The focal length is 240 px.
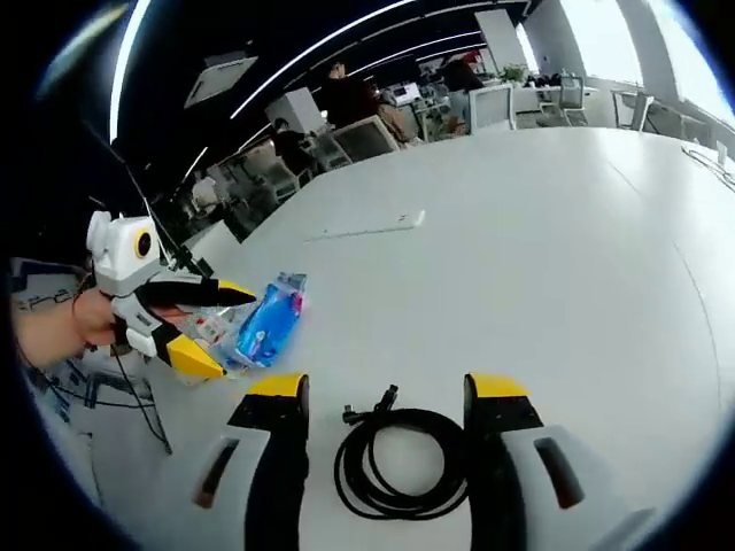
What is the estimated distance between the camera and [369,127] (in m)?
1.434

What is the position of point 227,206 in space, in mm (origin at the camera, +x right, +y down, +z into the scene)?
(-3395, -1346, 4470)

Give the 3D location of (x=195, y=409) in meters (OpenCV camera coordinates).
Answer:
(-0.328, 0.252, 0.276)

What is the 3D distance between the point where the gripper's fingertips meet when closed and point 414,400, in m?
0.105

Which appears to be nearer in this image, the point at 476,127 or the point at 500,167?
the point at 500,167

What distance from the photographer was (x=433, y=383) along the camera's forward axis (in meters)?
0.209

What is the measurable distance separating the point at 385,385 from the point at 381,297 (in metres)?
0.127

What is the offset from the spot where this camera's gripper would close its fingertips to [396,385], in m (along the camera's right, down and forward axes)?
(0.004, 0.063, 0.094)

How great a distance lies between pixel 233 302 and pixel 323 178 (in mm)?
985

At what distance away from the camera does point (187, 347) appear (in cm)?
13.2

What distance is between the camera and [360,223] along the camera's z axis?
53.0cm

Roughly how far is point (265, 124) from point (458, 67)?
16.741 ft

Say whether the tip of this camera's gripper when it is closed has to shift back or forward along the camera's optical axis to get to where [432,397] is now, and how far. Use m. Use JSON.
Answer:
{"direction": "forward", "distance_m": 0.071}

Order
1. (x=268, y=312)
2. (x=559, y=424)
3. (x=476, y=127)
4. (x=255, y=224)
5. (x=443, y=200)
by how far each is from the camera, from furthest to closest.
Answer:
(x=255, y=224) > (x=476, y=127) > (x=443, y=200) > (x=268, y=312) > (x=559, y=424)

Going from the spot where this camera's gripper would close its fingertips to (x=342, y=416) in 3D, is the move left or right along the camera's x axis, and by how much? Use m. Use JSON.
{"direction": "left", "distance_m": 0.048}

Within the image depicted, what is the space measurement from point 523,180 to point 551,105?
2.848 metres

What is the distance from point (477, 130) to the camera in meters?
1.411

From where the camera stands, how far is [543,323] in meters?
0.203

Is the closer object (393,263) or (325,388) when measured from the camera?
(325,388)

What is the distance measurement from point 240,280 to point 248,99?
5.344 metres

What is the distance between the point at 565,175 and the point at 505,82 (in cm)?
325.5

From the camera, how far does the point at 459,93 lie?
1.272 metres

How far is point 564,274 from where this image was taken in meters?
0.229

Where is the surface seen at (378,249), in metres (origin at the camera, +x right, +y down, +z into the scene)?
(-0.005, -0.030, 0.421)

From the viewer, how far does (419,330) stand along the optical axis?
264 millimetres

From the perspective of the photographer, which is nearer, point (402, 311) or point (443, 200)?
point (402, 311)

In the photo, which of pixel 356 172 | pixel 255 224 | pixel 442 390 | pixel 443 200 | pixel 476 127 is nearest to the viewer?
pixel 442 390
